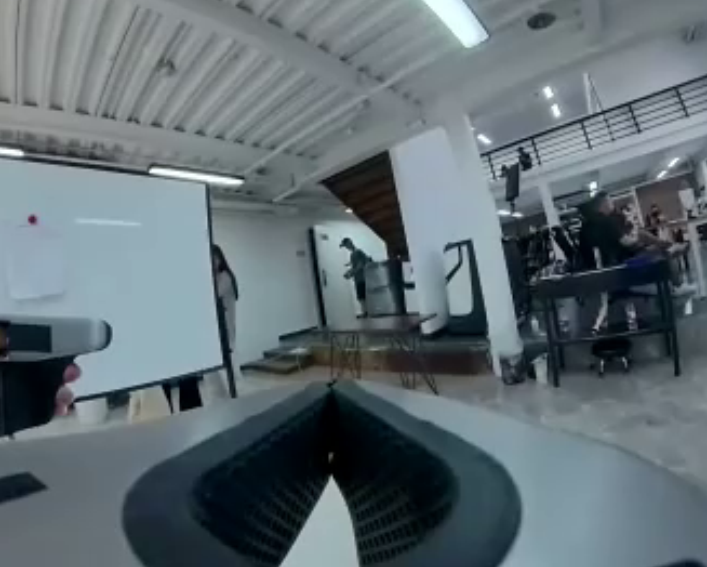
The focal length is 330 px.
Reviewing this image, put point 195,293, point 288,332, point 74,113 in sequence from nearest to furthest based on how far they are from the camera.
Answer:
point 195,293
point 74,113
point 288,332

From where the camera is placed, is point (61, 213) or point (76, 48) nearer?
point (61, 213)

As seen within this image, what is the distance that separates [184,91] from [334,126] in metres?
1.811

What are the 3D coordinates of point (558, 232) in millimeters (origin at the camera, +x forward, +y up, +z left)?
(4674, 685, -3223)

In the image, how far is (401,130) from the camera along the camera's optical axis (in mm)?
3485

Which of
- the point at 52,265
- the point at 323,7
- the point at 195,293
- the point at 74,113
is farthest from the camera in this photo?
the point at 74,113

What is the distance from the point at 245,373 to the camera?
4.806 metres

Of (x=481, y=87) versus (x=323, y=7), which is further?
(x=481, y=87)

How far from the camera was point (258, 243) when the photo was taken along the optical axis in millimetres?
5284

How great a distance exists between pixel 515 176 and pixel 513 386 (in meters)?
2.266

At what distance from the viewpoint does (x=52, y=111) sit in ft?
6.482

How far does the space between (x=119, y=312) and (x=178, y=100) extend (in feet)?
7.533

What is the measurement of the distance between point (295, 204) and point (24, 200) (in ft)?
15.884

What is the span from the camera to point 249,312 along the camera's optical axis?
515.8 cm

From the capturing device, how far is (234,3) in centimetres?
151.6

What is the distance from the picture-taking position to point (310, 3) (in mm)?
1656

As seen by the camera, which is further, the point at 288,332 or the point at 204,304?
the point at 288,332

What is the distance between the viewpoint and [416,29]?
81.75 inches

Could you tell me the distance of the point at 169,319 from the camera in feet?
4.346

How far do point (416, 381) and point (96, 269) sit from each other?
10.291 ft

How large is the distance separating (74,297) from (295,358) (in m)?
4.070

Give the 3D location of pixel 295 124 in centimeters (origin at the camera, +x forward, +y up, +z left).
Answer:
(338.5, 179.8, 66.1)

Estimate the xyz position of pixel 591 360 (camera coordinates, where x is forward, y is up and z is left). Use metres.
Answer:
(2.695, -0.770, -2.149)
